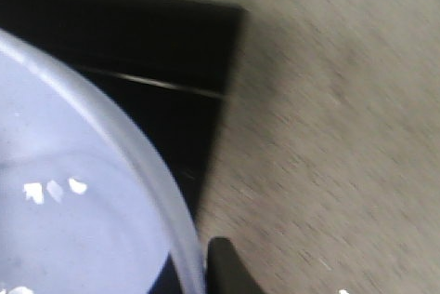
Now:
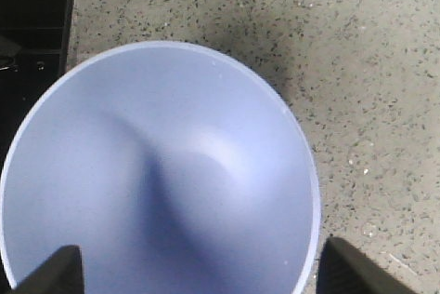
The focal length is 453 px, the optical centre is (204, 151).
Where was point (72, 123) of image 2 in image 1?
hidden
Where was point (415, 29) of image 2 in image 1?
out of view
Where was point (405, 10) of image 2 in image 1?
out of view
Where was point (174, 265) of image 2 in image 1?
out of view
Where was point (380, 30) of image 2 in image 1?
out of view
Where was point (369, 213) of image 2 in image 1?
out of view
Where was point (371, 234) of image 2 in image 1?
out of view
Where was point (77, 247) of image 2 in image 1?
on the gripper
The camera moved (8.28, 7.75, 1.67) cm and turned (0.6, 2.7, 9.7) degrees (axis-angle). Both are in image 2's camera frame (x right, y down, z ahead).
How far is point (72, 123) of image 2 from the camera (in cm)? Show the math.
Same point in image 1: hidden, so can't triangulate
Depth by eye: about 23.9 cm
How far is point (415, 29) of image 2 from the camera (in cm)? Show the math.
Same point in image 1: out of view, so can't triangulate
Depth by eye: about 25.8 cm
